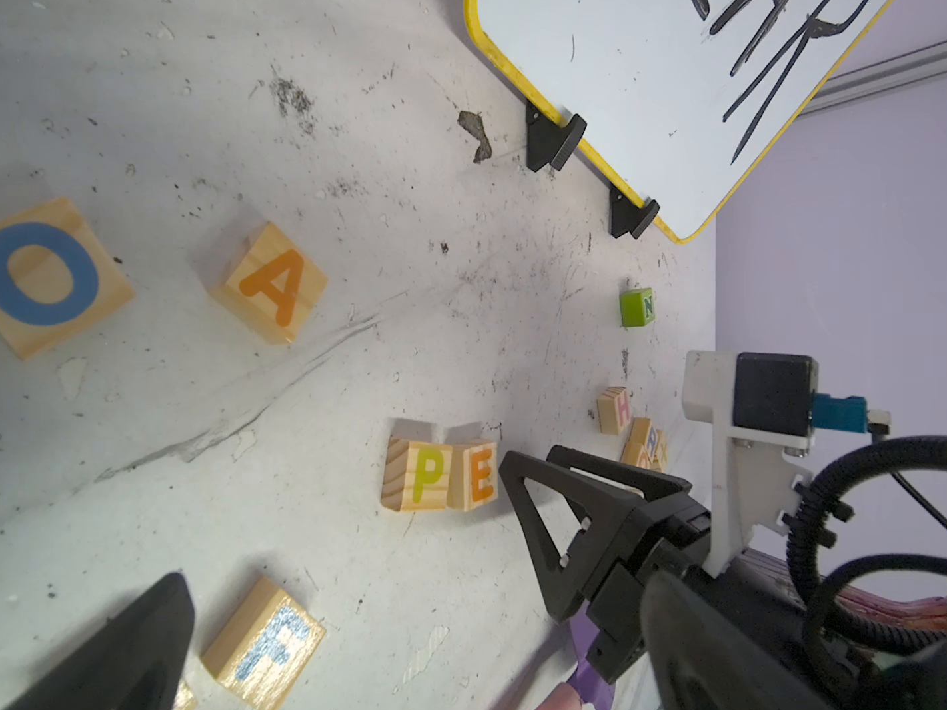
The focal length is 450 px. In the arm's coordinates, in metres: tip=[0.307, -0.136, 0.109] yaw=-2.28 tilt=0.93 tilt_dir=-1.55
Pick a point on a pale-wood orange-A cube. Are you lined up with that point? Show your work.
Pale-wood orange-A cube: at (271, 283)
Going straight down, the gripper lands at: (237, 514)
Error right in the image ≈ 0.002 m
Error up in the image ≈ 0.076 m
Image right, in the arm's axes = (cos(yaw), sin(yaw)) = (cos(-2.28), sin(-2.28)) = (-0.651, -0.759)
Image up, in the arm's axes = (-sin(yaw), cos(yaw)) = (0.759, -0.651)
Move = error right × image right + error up × image up = 0.002 × (-0.651, -0.759) + 0.076 × (0.759, -0.651) = (0.056, -0.051) m
Target = tip + move = (0.307, -0.136) + (0.056, -0.051) = (0.363, -0.187) m
Distance to move = √(0.056² + (-0.051)²) = 0.076 m
Lined up (within 0.02 m)? 0.076 ≥ 0.02, so no
